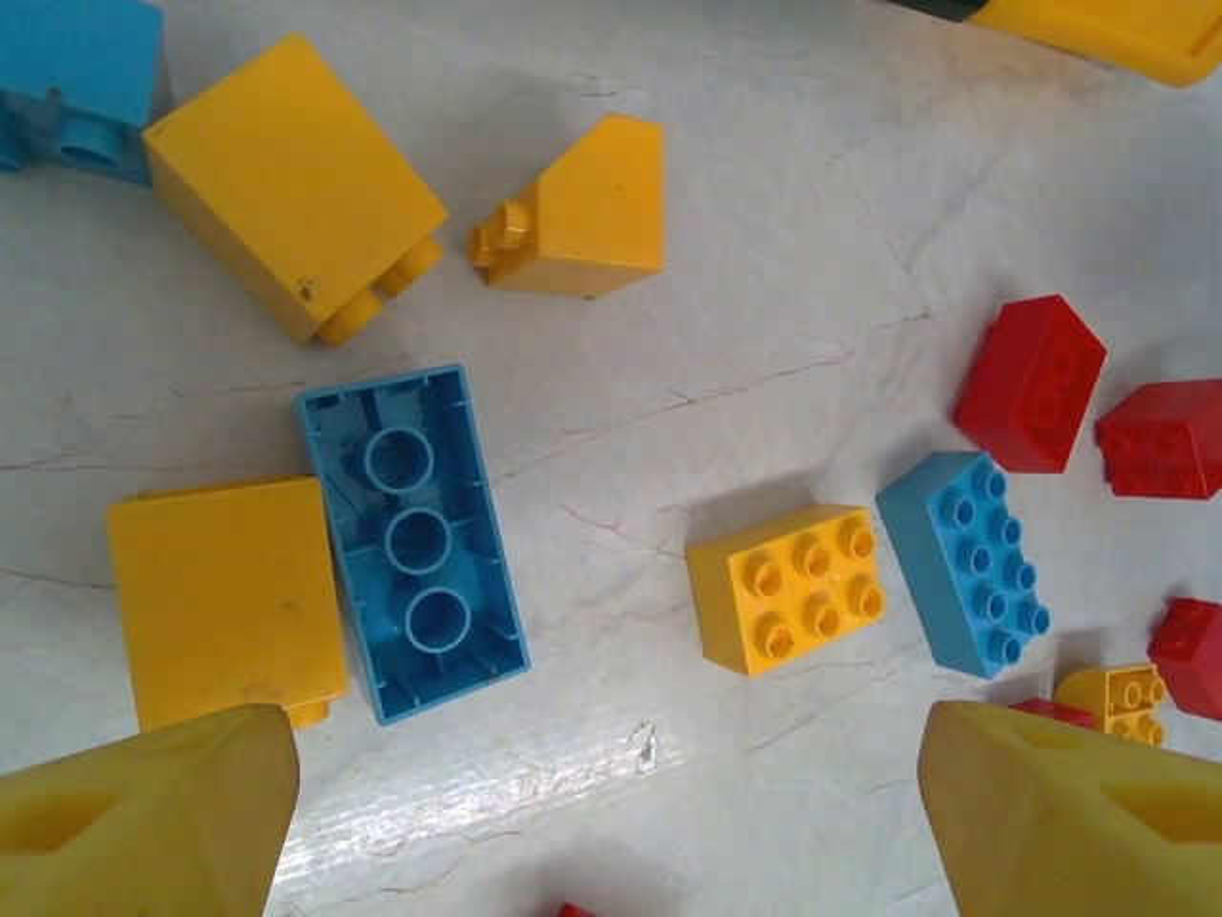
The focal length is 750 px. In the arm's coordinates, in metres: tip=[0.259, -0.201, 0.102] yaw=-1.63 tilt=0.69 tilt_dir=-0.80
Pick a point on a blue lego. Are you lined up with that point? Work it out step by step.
Blue lego: at (409, 543)
Going straight down, the gripper lands at: (448, 650)
Gap right in the image ≈ -0.006 m
Gap up in the image ≈ 0.021 m
Image right, in the arm's axes = (cos(yaw), sin(yaw)) = (cos(-1.63), sin(-1.63)) = (-0.059, -0.998)
Image up, in the arm's axes = (-sin(yaw), cos(yaw)) = (0.998, -0.059)
Move = gap right × image right + gap up × image up = -0.006 × (-0.059, -0.998) + 0.021 × (0.998, -0.059) = (0.021, 0.005) m
Target = tip + move = (0.259, -0.201) + (0.021, 0.005) = (0.280, -0.196) m
Distance to move = √(0.021² + 0.005²) = 0.022 m
Lined up (within 0.02 m)? 0.022 ≥ 0.02, so no
